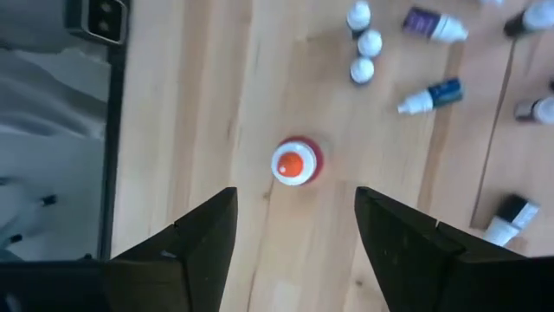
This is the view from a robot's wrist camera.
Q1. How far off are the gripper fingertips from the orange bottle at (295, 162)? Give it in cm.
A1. 6.3

